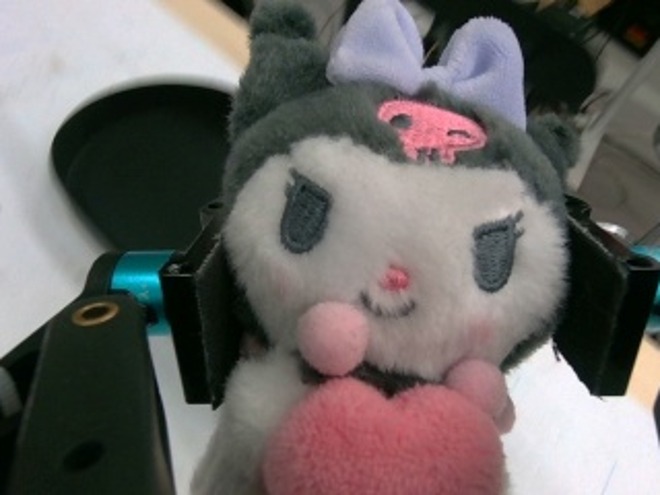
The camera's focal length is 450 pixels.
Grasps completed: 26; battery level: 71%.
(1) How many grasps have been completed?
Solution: 26 grasps have been completed.
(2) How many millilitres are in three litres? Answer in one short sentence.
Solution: There are 3,000 millilitres in three litres.
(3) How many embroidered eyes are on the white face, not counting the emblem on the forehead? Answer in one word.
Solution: Two
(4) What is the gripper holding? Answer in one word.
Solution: Plushie
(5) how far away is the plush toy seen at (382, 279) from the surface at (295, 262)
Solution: About 1.5 cm.
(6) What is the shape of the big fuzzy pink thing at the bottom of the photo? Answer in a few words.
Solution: A heart shape
